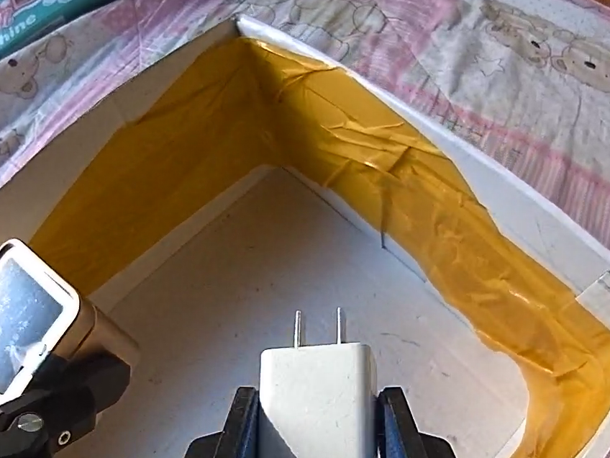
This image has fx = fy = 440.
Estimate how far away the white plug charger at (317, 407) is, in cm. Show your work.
Real size ≈ 2.9 cm
Edges: (260, 407), (375, 407)
Size in pixels = 375 - 260 = 115 px
Depth = focal length * real size / size in pixels = 440 * 2.9 / 115 = 11.1 cm
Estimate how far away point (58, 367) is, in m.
0.114
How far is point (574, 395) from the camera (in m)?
0.161
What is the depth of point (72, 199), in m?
0.189
